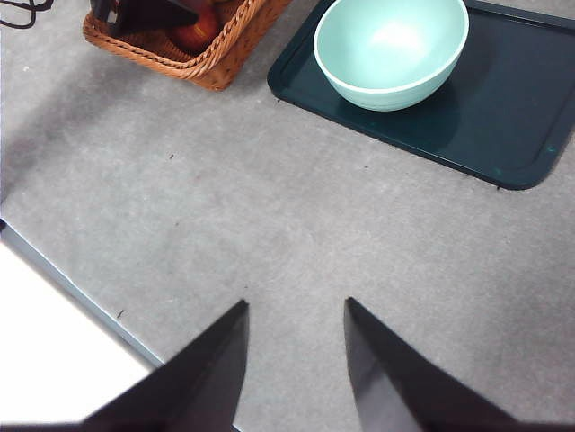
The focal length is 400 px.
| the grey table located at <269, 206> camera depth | 35.8 centimeters |
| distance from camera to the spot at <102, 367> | 34.3 centimeters |
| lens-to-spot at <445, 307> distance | 28.8 centimeters |
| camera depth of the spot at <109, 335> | 35.3 centimeters |
